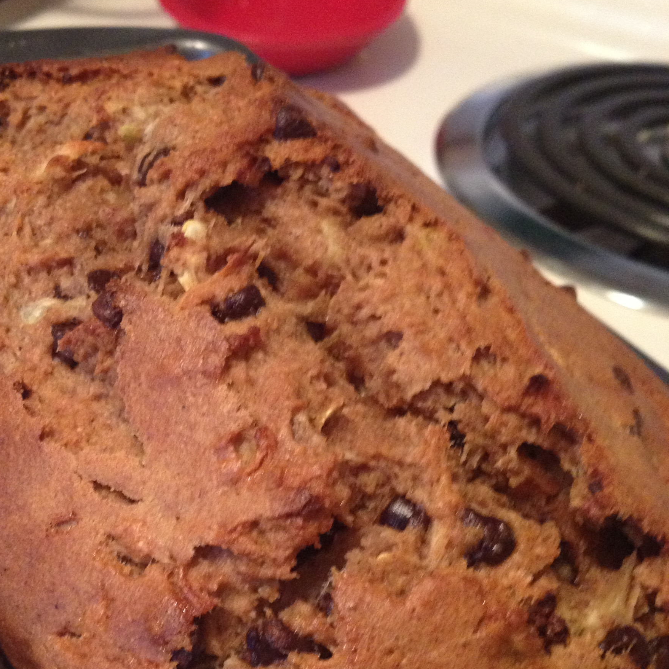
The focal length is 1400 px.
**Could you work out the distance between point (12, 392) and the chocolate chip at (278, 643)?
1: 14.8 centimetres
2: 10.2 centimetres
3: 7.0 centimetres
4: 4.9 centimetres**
3

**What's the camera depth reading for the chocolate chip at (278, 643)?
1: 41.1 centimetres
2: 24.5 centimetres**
2

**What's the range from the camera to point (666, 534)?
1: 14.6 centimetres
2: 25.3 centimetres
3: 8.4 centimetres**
2

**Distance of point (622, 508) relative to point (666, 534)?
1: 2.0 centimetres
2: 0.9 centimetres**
2

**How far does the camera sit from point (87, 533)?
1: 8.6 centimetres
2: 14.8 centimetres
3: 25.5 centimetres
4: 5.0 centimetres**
3

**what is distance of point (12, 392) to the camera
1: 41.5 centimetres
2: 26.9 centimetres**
2

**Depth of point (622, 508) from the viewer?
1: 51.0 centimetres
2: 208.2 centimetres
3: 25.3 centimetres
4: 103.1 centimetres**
3

